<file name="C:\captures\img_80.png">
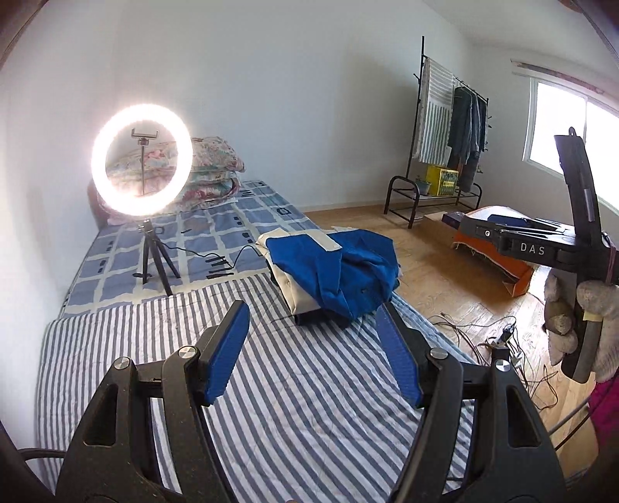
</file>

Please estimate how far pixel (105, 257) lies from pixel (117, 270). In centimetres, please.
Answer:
My estimate is 13.5 centimetres.
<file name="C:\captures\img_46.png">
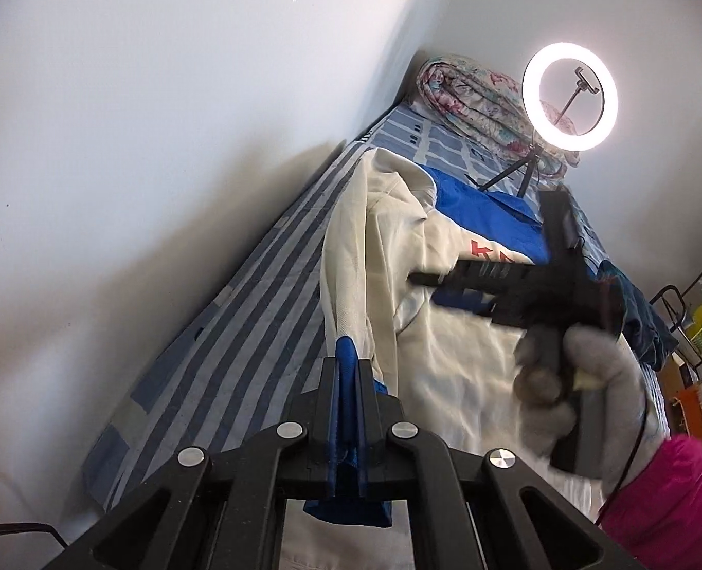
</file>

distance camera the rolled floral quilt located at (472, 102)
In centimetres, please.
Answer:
It's 102.9 centimetres away.
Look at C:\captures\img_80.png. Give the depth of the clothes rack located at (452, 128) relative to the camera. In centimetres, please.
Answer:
That's 175.5 centimetres.
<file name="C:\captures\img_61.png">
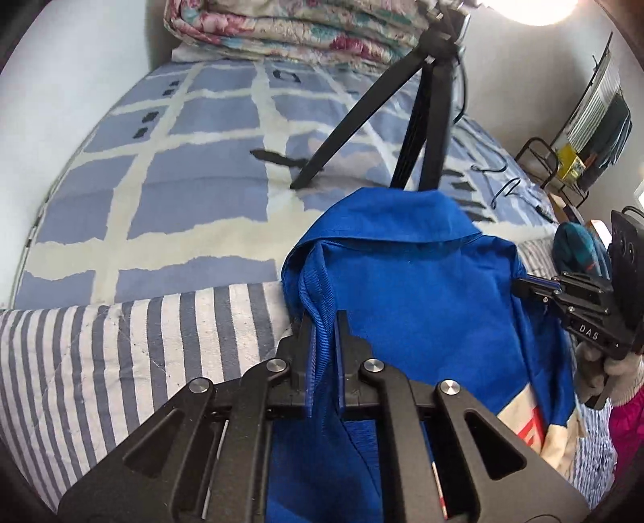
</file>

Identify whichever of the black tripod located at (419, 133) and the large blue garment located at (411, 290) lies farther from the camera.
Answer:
It would be the black tripod.
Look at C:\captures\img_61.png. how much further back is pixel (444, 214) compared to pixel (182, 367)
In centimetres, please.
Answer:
I'd say 4.6 centimetres.
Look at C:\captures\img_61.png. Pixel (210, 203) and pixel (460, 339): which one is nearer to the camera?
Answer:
Pretty sure it's pixel (460, 339).
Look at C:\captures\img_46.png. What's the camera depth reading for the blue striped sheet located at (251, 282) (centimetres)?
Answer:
The blue striped sheet located at (251, 282) sits about 30.9 centimetres away.
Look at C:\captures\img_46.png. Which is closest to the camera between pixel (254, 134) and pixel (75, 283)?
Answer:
Closer: pixel (75, 283)
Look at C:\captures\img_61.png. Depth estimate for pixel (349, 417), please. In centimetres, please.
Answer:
That's 6.3 centimetres.
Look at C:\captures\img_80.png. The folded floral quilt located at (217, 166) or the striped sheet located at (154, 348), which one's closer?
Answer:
The nearer one is the striped sheet.
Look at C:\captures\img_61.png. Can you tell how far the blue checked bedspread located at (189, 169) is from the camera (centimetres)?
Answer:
19.9 centimetres, roughly.
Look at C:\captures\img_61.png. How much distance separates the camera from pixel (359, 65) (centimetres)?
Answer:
About 55.8 centimetres.
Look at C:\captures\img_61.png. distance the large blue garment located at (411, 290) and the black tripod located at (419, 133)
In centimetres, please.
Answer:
Approximately 12.8 centimetres.
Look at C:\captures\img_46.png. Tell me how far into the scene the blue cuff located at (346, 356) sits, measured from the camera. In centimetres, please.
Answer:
Maybe 12.4 centimetres.
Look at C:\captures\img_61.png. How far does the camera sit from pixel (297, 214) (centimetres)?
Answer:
About 19.4 centimetres.
